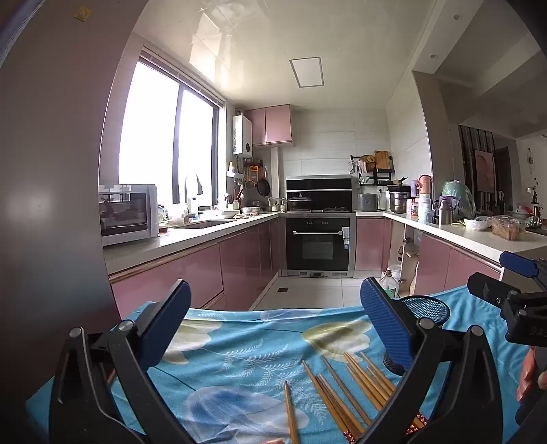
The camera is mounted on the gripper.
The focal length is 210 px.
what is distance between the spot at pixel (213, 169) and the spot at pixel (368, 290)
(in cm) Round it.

254

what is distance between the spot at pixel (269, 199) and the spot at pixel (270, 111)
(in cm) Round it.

127

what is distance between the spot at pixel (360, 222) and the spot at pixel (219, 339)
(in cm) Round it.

221

